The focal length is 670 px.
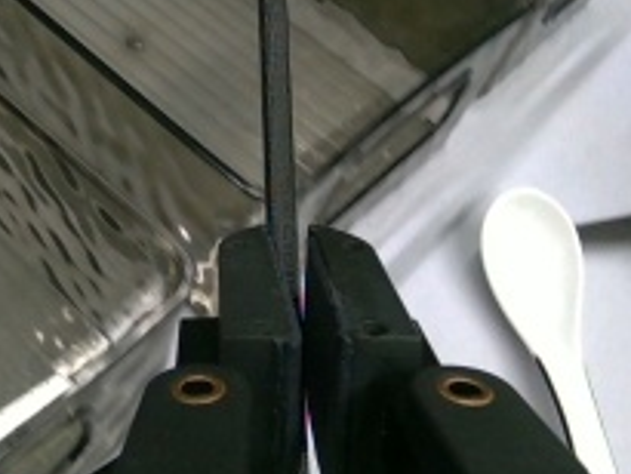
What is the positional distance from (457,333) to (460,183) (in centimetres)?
7.5

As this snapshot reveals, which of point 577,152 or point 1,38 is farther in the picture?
point 577,152

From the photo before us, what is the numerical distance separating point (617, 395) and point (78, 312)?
19.6cm

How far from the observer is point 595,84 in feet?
1.207

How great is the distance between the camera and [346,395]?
78 millimetres

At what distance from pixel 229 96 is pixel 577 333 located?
167 millimetres

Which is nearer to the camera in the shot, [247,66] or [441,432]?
[441,432]

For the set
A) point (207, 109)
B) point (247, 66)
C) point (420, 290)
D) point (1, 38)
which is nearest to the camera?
point (1, 38)

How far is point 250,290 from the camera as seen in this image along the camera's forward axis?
0.087m

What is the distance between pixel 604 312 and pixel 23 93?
23.6 centimetres

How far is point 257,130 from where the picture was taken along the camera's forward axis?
0.932 feet

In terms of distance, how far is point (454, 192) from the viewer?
296 millimetres

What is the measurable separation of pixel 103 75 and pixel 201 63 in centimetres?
12.6

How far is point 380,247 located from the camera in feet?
0.877

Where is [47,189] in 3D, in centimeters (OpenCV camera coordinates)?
(-7.4, -1.3, 17.6)

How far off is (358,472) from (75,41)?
14.9 centimetres

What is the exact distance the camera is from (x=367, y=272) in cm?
9.1

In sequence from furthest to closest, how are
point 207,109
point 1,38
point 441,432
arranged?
1. point 207,109
2. point 1,38
3. point 441,432

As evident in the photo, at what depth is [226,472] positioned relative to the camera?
0.058 m

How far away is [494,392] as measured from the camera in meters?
0.073

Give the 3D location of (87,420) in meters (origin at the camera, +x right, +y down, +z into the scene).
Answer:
(-0.053, 0.042, 0.148)

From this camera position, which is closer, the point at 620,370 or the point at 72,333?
the point at 72,333

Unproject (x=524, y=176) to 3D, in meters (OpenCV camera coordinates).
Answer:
(0.092, -0.027, 0.313)
